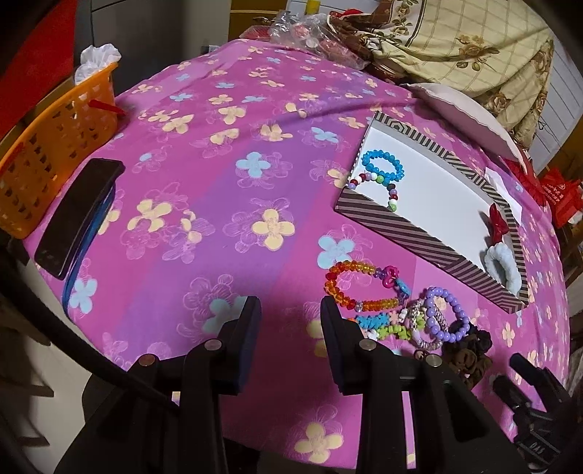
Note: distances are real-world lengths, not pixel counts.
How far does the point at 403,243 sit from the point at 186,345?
227mm

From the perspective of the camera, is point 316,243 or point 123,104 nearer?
point 316,243

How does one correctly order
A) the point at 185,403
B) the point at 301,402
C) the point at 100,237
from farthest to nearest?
the point at 100,237, the point at 301,402, the point at 185,403

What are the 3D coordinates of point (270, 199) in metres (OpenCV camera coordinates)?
(-0.021, -0.046, 0.224)

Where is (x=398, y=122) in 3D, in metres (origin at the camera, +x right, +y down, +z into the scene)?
(0.180, -0.207, 0.306)

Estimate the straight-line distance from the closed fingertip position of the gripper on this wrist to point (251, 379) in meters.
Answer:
0.073

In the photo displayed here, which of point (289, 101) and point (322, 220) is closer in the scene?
point (322, 220)

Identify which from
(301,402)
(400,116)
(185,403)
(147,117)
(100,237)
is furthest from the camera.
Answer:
(400,116)

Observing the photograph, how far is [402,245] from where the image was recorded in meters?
0.224

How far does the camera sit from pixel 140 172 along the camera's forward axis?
0.213 meters

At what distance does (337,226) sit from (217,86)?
371 millimetres

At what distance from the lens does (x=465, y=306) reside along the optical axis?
20.3 cm

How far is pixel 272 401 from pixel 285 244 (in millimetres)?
135

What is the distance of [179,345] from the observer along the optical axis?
0.145 metres

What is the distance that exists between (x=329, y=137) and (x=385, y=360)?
11.95 inches

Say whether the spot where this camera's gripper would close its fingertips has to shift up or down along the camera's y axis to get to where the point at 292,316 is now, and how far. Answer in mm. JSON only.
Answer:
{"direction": "down", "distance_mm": 22}

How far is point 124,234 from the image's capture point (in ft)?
0.583

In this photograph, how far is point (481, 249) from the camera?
0.251 metres

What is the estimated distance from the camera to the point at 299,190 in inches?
9.30

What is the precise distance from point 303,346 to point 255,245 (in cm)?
9.6

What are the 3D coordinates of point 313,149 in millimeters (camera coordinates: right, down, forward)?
(28, -126, 275)

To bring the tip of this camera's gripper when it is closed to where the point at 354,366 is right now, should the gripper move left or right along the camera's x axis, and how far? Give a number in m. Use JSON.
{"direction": "right", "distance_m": 0.023}

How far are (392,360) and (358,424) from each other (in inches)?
5.06

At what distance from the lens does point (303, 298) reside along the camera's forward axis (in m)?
0.182

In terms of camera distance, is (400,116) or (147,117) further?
(400,116)

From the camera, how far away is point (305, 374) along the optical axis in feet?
0.497

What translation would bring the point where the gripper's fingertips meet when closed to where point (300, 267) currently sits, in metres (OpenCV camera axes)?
(0.007, -0.015, 0.064)
